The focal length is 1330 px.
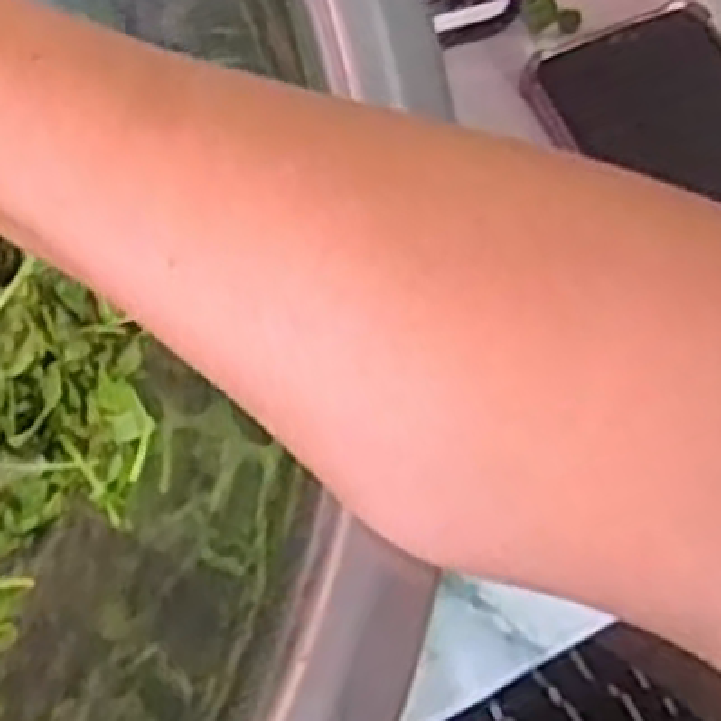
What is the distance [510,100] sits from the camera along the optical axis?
1.710 ft

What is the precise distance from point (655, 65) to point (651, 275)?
32.3cm

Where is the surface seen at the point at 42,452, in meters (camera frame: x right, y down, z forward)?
(-0.103, 0.030, 0.428)

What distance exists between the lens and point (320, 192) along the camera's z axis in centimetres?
24.5

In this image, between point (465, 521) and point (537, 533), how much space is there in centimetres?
1.3

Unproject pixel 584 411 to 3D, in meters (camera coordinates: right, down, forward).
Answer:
(0.039, 0.008, 0.246)

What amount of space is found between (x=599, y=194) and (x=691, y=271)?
0.022 metres

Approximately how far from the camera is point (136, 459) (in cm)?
42.0

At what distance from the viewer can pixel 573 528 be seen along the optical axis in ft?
0.849

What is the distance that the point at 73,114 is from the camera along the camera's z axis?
24.3 cm

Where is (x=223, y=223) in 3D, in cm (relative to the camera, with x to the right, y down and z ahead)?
(-2.5, -2.5, 24.5)

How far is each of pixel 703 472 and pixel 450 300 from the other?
0.174 ft

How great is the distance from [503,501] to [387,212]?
5.8 centimetres

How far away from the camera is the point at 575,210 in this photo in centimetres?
25.6

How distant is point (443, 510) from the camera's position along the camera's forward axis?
0.866 feet

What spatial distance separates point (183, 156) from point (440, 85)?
10.2 centimetres

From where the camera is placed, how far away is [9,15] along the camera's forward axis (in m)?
0.245

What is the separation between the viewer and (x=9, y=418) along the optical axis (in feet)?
1.403
